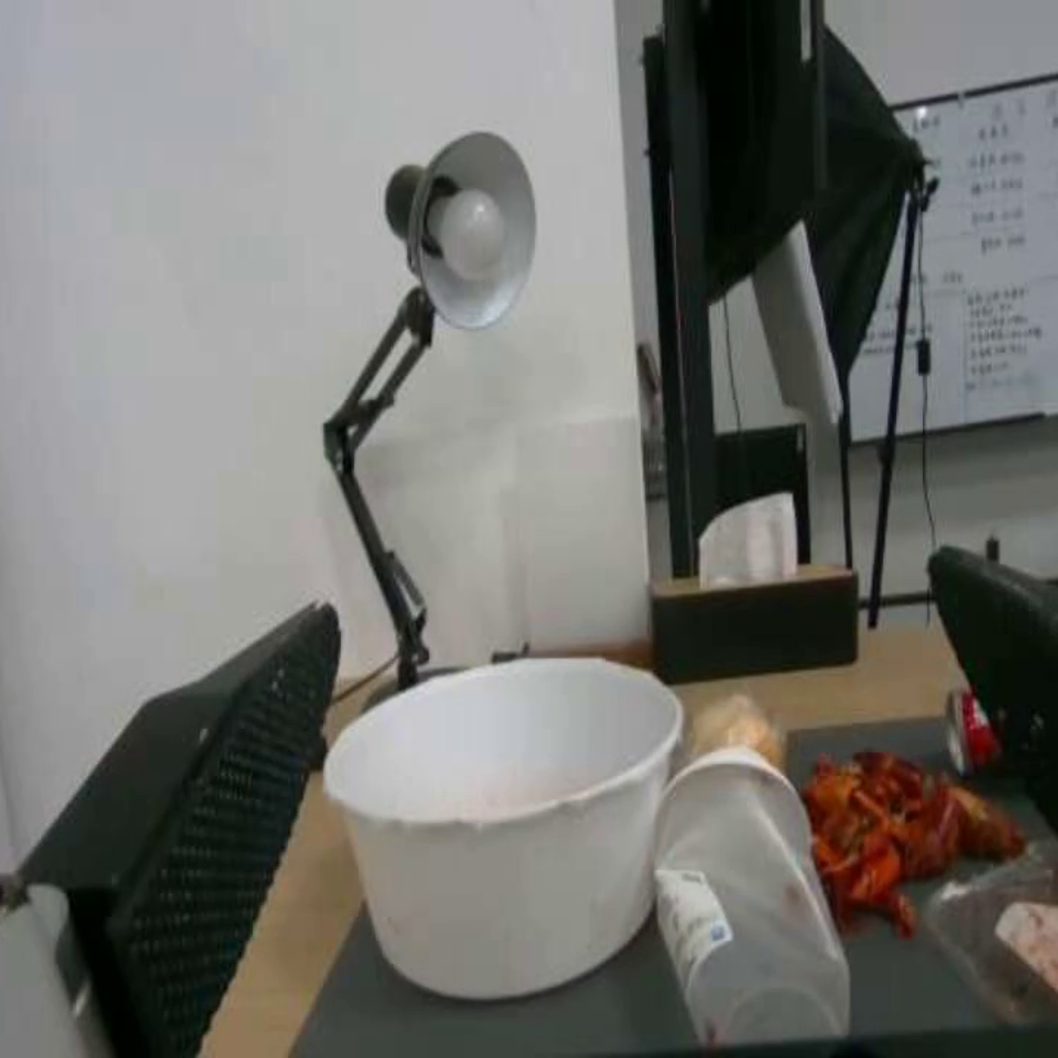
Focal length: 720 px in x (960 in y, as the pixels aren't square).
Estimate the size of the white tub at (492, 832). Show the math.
Physical size ≈ 17.5 cm
Edges: (362, 878), (668, 772)
Size in the image = √((668 − 362)² + (878 − 772)²) = 324 px
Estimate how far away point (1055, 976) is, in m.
0.330
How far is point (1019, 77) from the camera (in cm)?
247.0
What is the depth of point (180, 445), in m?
0.911
